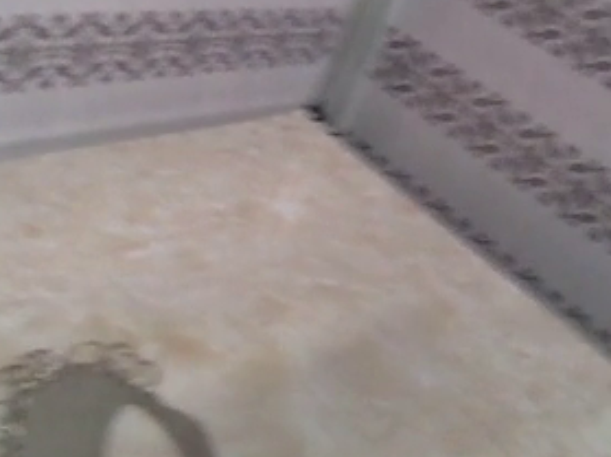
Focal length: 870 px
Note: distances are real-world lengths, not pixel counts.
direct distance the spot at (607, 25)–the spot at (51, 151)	0.503 m
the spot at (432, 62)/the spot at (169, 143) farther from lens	The spot at (432, 62)
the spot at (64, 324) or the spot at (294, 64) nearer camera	The spot at (64, 324)
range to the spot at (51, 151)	0.715 m
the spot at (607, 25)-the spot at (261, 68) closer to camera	The spot at (607, 25)
